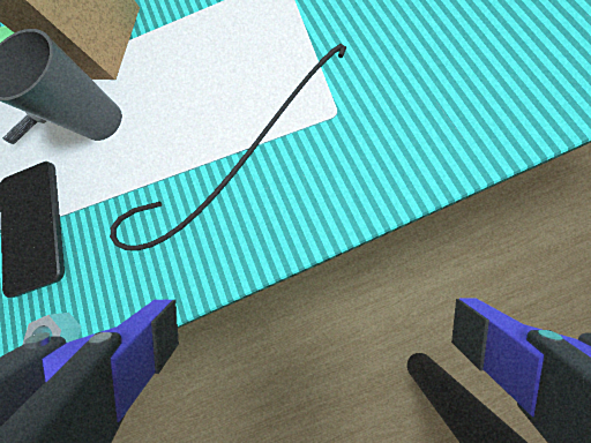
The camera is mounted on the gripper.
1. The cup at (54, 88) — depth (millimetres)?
237 mm.
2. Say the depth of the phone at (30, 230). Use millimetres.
292 mm.
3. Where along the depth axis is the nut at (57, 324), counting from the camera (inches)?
9.9 in.
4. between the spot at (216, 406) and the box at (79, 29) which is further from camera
The spot at (216, 406).
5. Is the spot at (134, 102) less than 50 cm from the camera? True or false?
True.
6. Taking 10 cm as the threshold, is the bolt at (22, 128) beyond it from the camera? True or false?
True.
